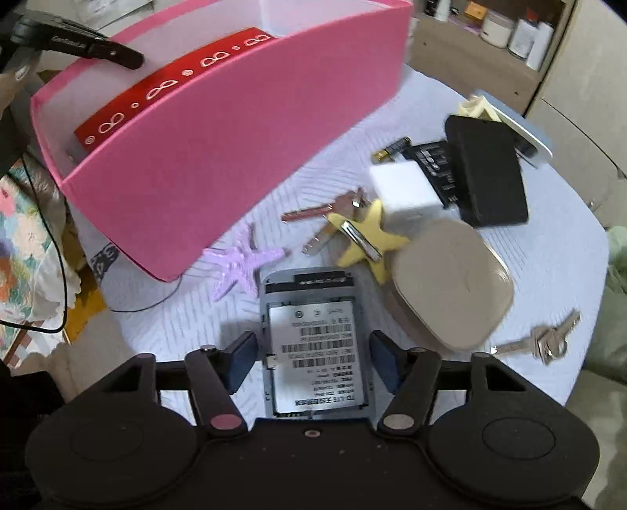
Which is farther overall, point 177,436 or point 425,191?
point 425,191

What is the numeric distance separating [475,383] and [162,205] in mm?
152

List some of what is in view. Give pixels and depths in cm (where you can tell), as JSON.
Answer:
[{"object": "black case", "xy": [485, 173], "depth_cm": 17.4}, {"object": "pink box", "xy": [220, 157], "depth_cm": 14.3}, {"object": "grey phone", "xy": [315, 334]}, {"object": "purple starfish", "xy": [243, 263], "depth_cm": 17.7}, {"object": "battery", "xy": [391, 150], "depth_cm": 21.0}, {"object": "yellow starfish", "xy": [372, 235], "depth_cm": 17.6}]

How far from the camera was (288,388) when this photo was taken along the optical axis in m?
0.117

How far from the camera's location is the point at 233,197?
0.174 meters

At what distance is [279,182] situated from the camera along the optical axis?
7.90 inches

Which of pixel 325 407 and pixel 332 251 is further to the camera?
pixel 332 251

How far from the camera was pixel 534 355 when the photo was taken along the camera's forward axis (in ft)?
0.500

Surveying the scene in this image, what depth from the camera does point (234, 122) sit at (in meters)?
0.132

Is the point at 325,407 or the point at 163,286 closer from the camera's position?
the point at 325,407

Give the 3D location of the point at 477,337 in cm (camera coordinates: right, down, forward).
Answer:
(8.9, 3.5, 13.6)

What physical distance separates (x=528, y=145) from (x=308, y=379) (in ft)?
0.888

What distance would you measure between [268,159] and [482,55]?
0.920m

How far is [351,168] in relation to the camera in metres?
0.211

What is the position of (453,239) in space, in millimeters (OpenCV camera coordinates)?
(84, -19, 157)

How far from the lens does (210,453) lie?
0.046 meters

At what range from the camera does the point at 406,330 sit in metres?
0.160

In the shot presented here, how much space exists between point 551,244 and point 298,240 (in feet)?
0.698
